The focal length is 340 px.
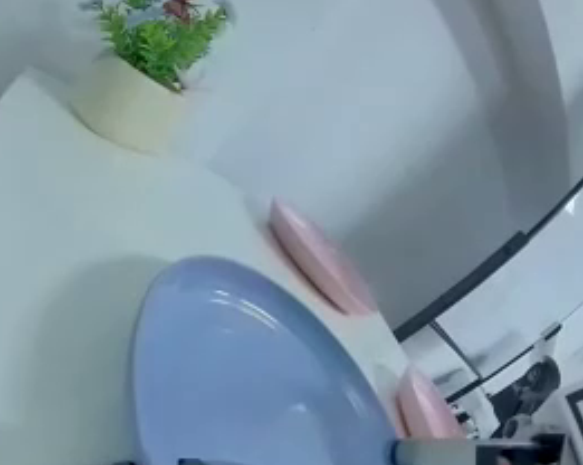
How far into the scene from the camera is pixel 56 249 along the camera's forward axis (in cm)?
15.4

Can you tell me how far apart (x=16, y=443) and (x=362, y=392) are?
24.0 cm

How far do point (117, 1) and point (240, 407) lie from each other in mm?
372

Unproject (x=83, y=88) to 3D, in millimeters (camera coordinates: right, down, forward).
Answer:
(-203, -165, 306)

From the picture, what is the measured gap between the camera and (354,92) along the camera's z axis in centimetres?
79.2

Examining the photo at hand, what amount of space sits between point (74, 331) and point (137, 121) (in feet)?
0.89

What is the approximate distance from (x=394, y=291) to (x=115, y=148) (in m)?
1.27

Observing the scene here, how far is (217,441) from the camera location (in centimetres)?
13.7

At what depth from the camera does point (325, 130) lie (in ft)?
2.69

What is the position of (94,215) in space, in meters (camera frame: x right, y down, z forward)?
(-0.133, -0.016, 0.208)

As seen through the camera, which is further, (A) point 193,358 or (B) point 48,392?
(A) point 193,358

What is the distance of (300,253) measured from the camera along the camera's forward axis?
481mm

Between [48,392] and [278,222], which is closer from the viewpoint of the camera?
[48,392]

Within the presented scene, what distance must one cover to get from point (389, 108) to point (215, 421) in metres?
0.86

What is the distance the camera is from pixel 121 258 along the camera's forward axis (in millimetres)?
197

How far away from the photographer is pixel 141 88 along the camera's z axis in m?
0.32

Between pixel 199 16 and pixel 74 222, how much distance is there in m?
0.27

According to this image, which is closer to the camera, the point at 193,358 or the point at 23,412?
the point at 23,412

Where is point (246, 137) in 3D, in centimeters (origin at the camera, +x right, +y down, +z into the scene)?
(-6.5, -15.3, 55.1)

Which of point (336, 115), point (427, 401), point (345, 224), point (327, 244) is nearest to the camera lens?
point (427, 401)

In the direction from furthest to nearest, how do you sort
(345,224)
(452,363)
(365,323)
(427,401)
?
(452,363) > (345,224) > (365,323) > (427,401)

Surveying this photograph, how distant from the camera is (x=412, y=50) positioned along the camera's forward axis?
0.79m

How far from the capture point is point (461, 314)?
3.271 ft
